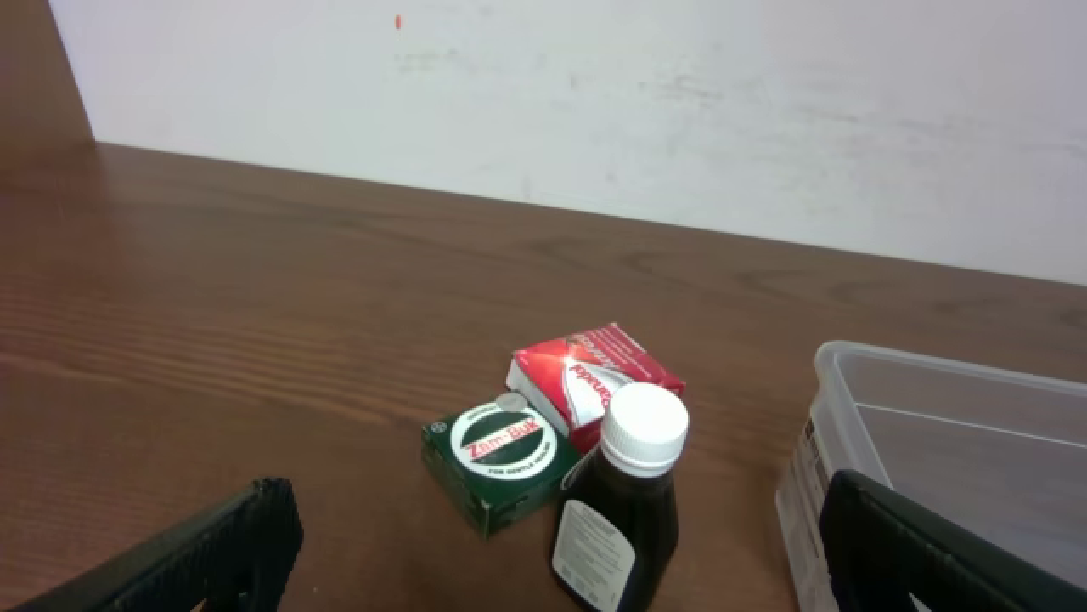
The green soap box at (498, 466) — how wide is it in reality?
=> 6.4 cm
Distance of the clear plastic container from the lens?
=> 29.1 cm
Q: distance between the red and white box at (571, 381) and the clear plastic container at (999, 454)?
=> 23.2 cm
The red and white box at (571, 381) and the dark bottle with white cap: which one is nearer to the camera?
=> The dark bottle with white cap
